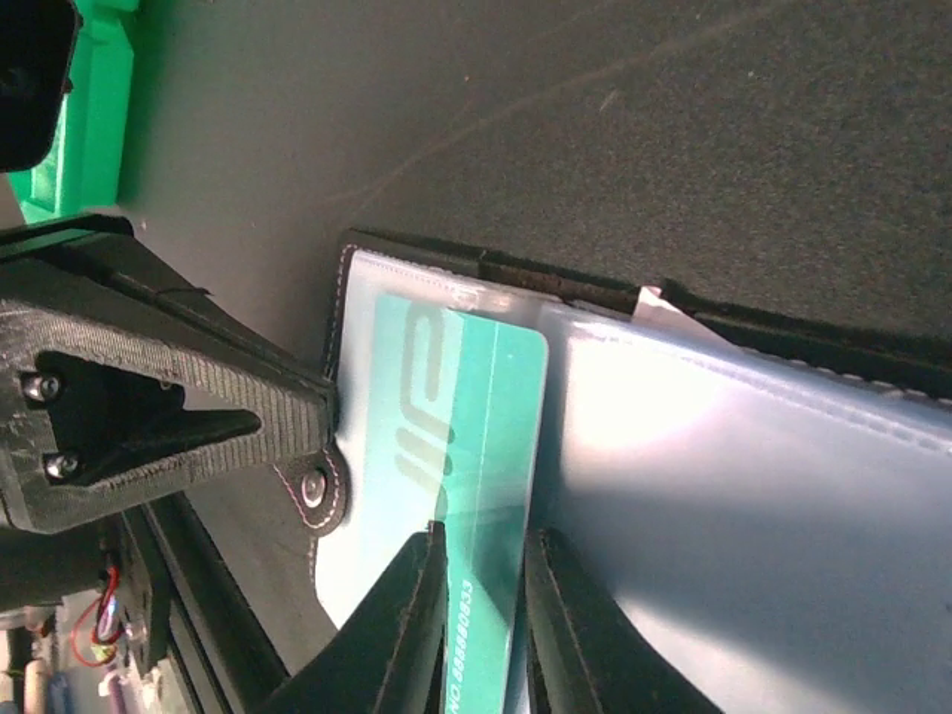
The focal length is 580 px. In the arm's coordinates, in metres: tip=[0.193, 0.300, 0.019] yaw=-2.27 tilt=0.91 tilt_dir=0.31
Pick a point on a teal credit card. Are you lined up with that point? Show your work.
Teal credit card: at (457, 380)
Where the gripper would land if it went straight down: (493, 559)
Offset right in the image ≈ -0.009 m
Offset up in the image ≈ 0.029 m
Image right, in the arm's axes = (cos(yaw), sin(yaw)) = (cos(-2.27), sin(-2.27)) = (-0.644, -0.765)
Image up, in the arm's axes = (-sin(yaw), cos(yaw)) = (0.765, -0.644)
Move = offset right × image right + offset up × image up = -0.009 × (-0.644, -0.765) + 0.029 × (0.765, -0.644) = (0.028, -0.012) m
Goal = tip + move = (0.193, 0.300) + (0.028, -0.012) = (0.221, 0.288) m
Distance to move = √(0.028² + (-0.012)²) = 0.030 m
Lined up (within 0.02 m)? 0.030 ≥ 0.02, so no
